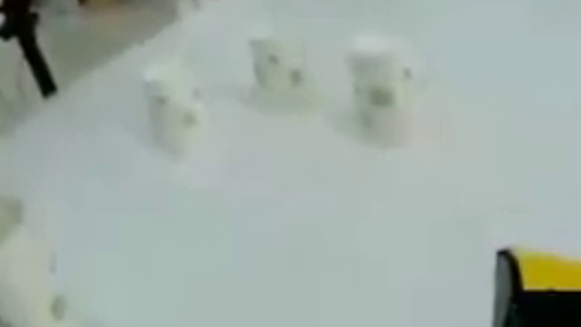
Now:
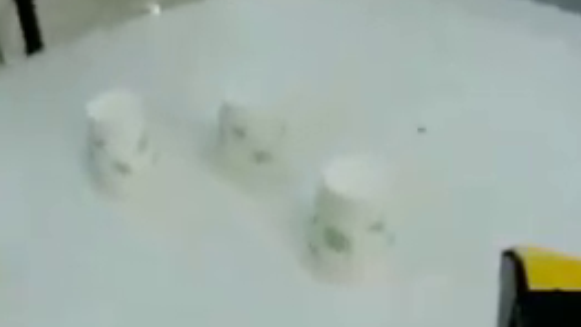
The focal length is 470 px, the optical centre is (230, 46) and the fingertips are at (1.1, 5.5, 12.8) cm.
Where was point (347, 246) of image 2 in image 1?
[391, 100]
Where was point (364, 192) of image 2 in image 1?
[393, 48]
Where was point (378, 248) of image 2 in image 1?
[416, 94]
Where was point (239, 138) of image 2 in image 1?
[275, 64]
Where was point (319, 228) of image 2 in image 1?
[364, 94]
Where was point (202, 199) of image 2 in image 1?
[258, 129]
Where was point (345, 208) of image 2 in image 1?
[381, 64]
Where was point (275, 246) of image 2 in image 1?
[328, 136]
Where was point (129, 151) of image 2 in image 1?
[189, 102]
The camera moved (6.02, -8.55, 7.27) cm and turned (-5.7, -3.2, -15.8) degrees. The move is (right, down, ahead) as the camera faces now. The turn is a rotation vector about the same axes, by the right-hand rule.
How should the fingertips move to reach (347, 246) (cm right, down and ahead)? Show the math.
Same point in image 1: (391, 100)
Lens distortion: too large to triangulate
Depth ≈ 27.7 cm
Right of the camera ≈ 7.6 cm
Down from the camera ≈ 12.9 cm
From the fingertips = (right, down, depth) - fingertips = (7.6, 12.9, 27.7) - (1.1, 5.5, 12.8) = (6.5, 7.4, 14.9) cm
Between the fingers? no
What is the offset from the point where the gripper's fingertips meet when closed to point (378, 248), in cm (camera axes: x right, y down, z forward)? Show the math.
Same point in image 1: (416, 94)
Lens distortion: too large to triangulate
Depth ≈ 27.9 cm
Right of the camera ≈ 9.8 cm
Down from the camera ≈ 13.3 cm
From the fingertips = (right, down, depth) - fingertips = (9.8, 13.3, 27.9) - (1.1, 5.5, 12.8) = (8.7, 7.8, 15.1) cm
Between the fingers? no
